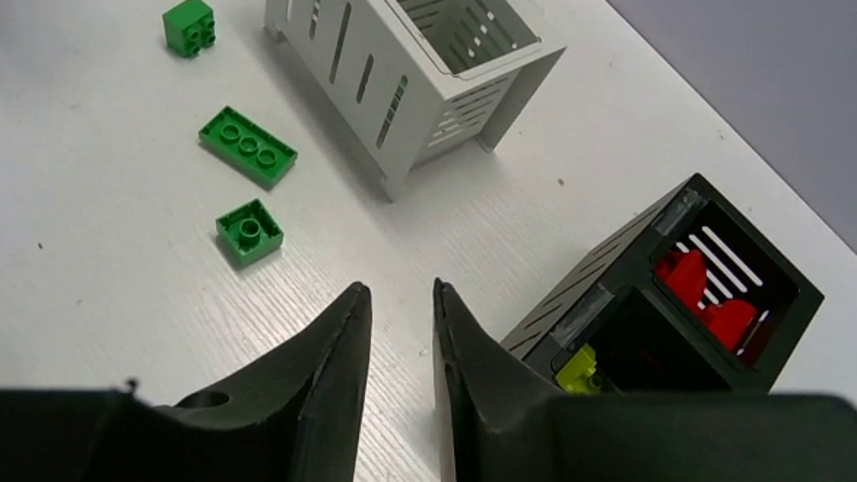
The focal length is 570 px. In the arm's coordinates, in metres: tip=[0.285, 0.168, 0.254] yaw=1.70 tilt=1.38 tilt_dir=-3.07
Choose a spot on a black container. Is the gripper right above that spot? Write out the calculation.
Black container: pixel (615, 307)
Spot straight below the gripper: (306, 432)
Error right in the image ≈ 0.141 m
Error up in the image ≈ 0.049 m
Image right, in the arm's axes = (cos(yaw), sin(yaw)) = (cos(1.70), sin(1.70)) = (-0.129, 0.992)
Image up, in the arm's axes = (-sin(yaw), cos(yaw)) = (-0.992, -0.129)
Move = error right × image right + error up × image up = 0.141 × (-0.129, 0.992) + 0.049 × (-0.992, -0.129) = (-0.067, 0.134) m
Goal = tip + move = (0.285, 0.168) + (-0.067, 0.134) = (0.218, 0.302) m
Distance to move = √((-0.067)² + 0.134²) = 0.150 m
Lined up (within 0.02 m)? 0.150 ≥ 0.02, so no
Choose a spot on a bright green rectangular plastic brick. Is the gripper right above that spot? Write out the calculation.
Bright green rectangular plastic brick: pixel (247, 231)
Spot straight below the gripper: (306, 432)
Error right in the image ≈ -0.053 m
Error up in the image ≈ 0.125 m
Image right, in the arm's axes = (cos(yaw), sin(yaw)) = (cos(1.70), sin(1.70)) = (-0.129, 0.992)
Image up, in the arm's axes = (-sin(yaw), cos(yaw)) = (-0.992, -0.129)
Move = error right × image right + error up × image up = -0.053 × (-0.129, 0.992) + 0.125 × (-0.992, -0.129) = (-0.117, -0.069) m
Goal = tip + move = (0.285, 0.168) + (-0.117, -0.069) = (0.168, 0.099) m
Distance to move = √((-0.117)² + (-0.069)²) = 0.136 m
Lined up (within 0.02 m)? 0.136 ≥ 0.02, so no
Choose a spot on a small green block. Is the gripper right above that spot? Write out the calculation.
Small green block: pixel (231, 136)
Spot straight below the gripper: (306, 432)
Error right in the image ≈ -0.076 m
Error up in the image ≈ 0.199 m
Image right, in the arm's axes = (cos(yaw), sin(yaw)) = (cos(1.70), sin(1.70)) = (-0.129, 0.992)
Image up, in the arm's axes = (-sin(yaw), cos(yaw)) = (-0.992, -0.129)
Move = error right × image right + error up × image up = -0.076 × (-0.129, 0.992) + 0.199 × (-0.992, -0.129) = (-0.188, -0.101) m
Goal = tip + move = (0.285, 0.168) + (-0.188, -0.101) = (0.097, 0.067) m
Distance to move = √((-0.188)² + (-0.101)²) = 0.213 m
Lined up (within 0.02 m)? 0.213 ≥ 0.02, so no
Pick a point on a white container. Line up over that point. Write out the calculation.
White container: pixel (422, 44)
Spot straight below the gripper: (306, 432)
Error right in the image ≈ 0.033 m
Error up in the image ≈ 0.199 m
Image right, in the arm's axes = (cos(yaw), sin(yaw)) = (cos(1.70), sin(1.70)) = (-0.129, 0.992)
Image up, in the arm's axes = (-sin(yaw), cos(yaw)) = (-0.992, -0.129)
Move = error right × image right + error up × image up = 0.033 × (-0.129, 0.992) + 0.199 × (-0.992, -0.129) = (-0.202, 0.007) m
Goal = tip + move = (0.285, 0.168) + (-0.202, 0.007) = (0.083, 0.175) m
Distance to move = √((-0.202)² + 0.007²) = 0.202 m
Lined up before moving (within 0.02 m)? 0.202 ≥ 0.02, so no
